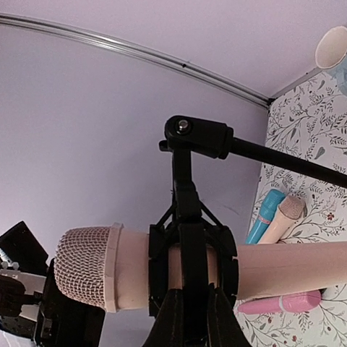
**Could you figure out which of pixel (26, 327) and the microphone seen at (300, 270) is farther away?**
It would be pixel (26, 327).

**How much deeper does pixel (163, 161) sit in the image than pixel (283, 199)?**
Looks like 17.4 cm.

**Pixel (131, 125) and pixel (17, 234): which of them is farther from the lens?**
Probably pixel (131, 125).

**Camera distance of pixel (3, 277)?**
Roughly 17.0 cm from the viewpoint.

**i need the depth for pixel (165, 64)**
Pixel (165, 64) sits about 67.1 cm away.

